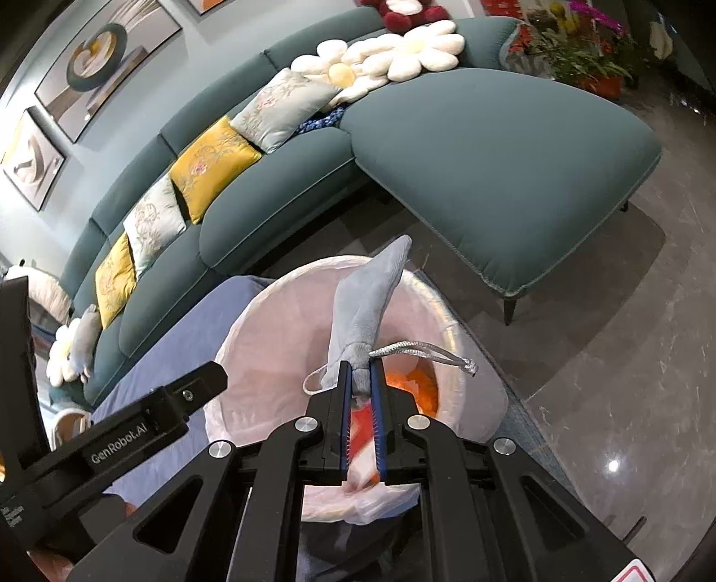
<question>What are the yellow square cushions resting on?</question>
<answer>The teal sofa</answer>
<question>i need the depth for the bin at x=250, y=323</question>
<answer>30.8 cm</answer>
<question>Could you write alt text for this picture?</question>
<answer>A black gripper holds a small grey drawstring pouch above a lined bin in a living room with a teal sofa.</answer>
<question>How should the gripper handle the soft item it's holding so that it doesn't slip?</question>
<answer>Keep a gentle but firm pinch on the gathered fabric and avoid snagging the loose cord.</answer>
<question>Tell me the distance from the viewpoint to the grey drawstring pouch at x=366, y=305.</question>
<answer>13.8 cm</answer>
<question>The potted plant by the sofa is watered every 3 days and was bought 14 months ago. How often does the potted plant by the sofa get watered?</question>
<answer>Every 3 days</answer>
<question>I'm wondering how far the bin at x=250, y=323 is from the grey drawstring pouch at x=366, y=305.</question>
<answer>21.5 cm</answer>
